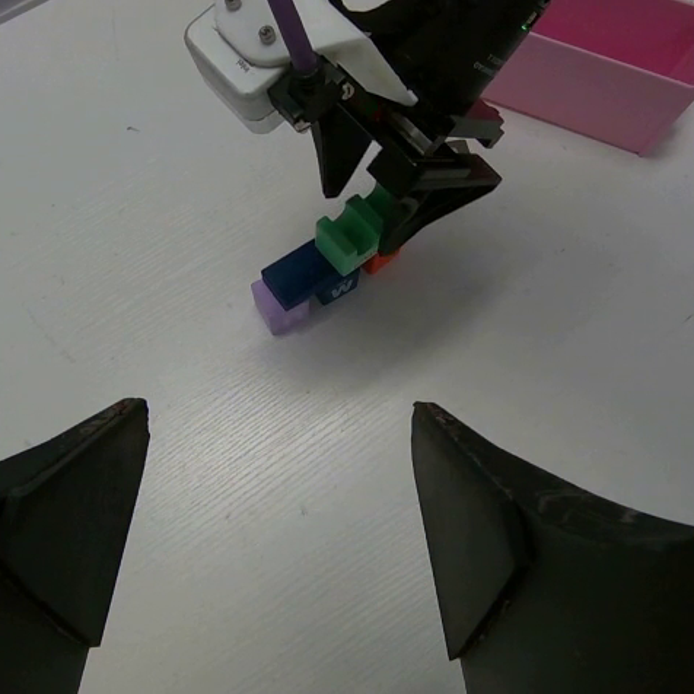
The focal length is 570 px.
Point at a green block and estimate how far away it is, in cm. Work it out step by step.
Location: (347, 241)
Opposite edges: (323, 256), (375, 213)
Size in pixels = √((375 − 323)² + (256 − 213)²) = 67 px
True size ≈ 4.1 cm
Depth = focal length × true size ÷ size in pixels = 570 × 4.1 ÷ 67 = 34.9 cm
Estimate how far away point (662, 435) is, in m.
0.38
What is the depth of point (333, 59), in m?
0.21
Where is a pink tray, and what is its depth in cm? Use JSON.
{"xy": [610, 67], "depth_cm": 39.0}
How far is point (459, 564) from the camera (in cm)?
10.3
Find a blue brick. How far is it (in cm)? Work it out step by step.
Location: (302, 271)
Opposite edges: (273, 295), (328, 261)
Size in pixels = √((328 − 273)² + (295 − 261)²) = 65 px
True size ≈ 4.2 cm
Depth = focal length × true size ÷ size in pixels = 570 × 4.2 ÷ 65 = 36.8 cm
